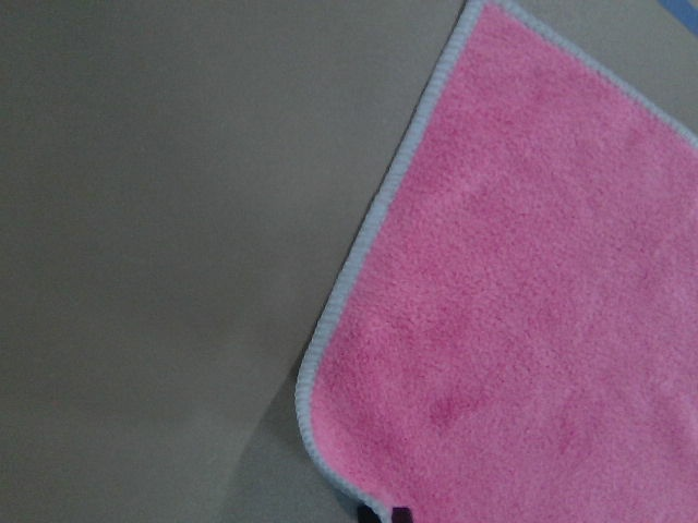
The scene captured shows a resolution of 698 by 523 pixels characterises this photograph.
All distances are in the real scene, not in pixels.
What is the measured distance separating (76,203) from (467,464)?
0.173 m

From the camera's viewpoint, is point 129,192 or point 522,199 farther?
point 522,199

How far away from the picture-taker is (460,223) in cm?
19.5

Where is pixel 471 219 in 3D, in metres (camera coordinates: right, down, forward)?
(0.048, -0.017, 0.196)

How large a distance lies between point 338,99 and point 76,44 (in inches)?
3.35

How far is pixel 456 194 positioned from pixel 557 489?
0.136m

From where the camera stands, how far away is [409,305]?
0.190m

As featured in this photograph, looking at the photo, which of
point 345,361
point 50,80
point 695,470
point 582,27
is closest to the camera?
point 50,80

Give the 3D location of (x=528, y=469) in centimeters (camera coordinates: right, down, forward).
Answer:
(7.6, 8.7, 21.3)

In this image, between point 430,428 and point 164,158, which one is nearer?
point 164,158

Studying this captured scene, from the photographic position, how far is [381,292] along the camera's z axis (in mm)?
188

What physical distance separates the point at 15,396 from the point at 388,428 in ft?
0.416

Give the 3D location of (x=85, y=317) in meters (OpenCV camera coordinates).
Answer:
(-0.085, 0.017, 0.162)

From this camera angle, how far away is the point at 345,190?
0.604ft

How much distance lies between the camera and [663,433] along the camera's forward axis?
23.5 centimetres

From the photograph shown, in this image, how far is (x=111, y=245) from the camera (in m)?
0.163

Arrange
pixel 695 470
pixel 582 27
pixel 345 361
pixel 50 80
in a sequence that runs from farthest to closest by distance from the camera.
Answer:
1. pixel 695 470
2. pixel 582 27
3. pixel 345 361
4. pixel 50 80

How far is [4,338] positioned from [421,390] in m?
0.142

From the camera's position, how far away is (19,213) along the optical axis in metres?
0.155

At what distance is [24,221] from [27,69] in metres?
0.046

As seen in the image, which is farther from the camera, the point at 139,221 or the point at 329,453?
the point at 329,453

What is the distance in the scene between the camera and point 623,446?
0.746 feet

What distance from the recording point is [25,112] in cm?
15.4
